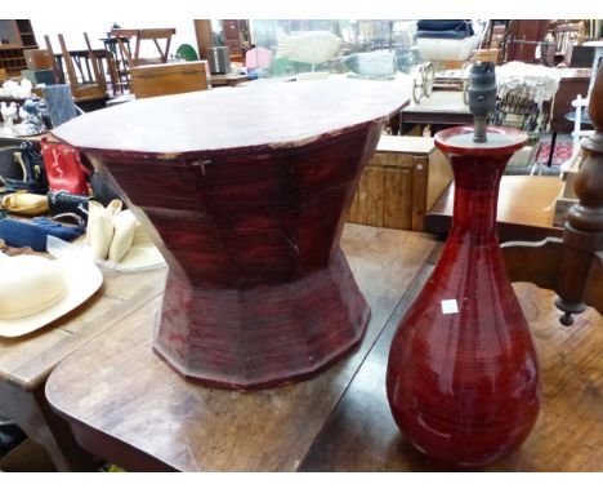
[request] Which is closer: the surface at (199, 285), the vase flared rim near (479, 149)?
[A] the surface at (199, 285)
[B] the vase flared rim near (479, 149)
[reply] B
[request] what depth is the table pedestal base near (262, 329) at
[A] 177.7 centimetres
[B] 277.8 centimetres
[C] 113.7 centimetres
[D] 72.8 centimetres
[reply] C
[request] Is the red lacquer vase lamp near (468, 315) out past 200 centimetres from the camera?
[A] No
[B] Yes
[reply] A
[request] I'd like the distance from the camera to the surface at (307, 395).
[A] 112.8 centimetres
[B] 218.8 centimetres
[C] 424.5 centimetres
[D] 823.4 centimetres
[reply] A
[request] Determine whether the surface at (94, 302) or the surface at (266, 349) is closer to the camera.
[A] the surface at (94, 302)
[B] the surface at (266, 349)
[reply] B
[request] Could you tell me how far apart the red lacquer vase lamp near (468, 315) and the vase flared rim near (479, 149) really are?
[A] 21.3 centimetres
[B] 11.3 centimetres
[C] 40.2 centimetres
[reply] A
